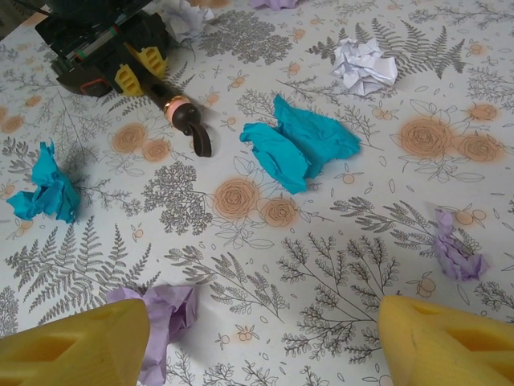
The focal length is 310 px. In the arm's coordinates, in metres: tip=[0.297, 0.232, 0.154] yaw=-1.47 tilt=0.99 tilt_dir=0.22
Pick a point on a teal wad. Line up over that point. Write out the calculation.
Teal wad: pixel (301, 144)
Spot straight below the gripper: (300, 349)
Error right in the image ≈ 0.015 m
Error up in the image ≈ 0.159 m
Image right, in the arm's axes = (cos(yaw), sin(yaw)) = (cos(-1.47), sin(-1.47)) = (0.101, -0.995)
Image up, in the arm's axes = (-sin(yaw), cos(yaw)) = (0.995, 0.101)
Move = error right * image right + error up * image up = 0.015 * (0.101, -0.995) + 0.159 * (0.995, 0.101) = (0.160, 0.001) m
Goal = tip + move = (0.297, 0.232) + (0.160, 0.001) = (0.457, 0.233) m
Distance to move = sqrt(0.160^2 + 0.001^2) = 0.160 m
Lined up before the move (within 0.02 m)? 0.160 >= 0.02, so no
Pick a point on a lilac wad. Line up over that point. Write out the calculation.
Lilac wad: pixel (165, 314)
Spot straight below the gripper: (300, 349)
Error right in the image ≈ -0.089 m
Error up in the image ≈ 0.022 m
Image right, in the arm's axes = (cos(yaw), sin(yaw)) = (cos(-1.47), sin(-1.47)) = (0.101, -0.995)
Image up, in the arm's axes = (-sin(yaw), cos(yaw)) = (0.995, 0.101)
Move = error right * image right + error up * image up = -0.089 * (0.101, -0.995) + 0.022 * (0.995, 0.101) = (0.013, 0.091) m
Goal = tip + move = (0.297, 0.232) + (0.013, 0.091) = (0.310, 0.323) m
Distance to move = sqrt(0.013^2 + 0.091^2) = 0.092 m
Lined up before the move (within 0.02 m)? 0.092 >= 0.02, so no
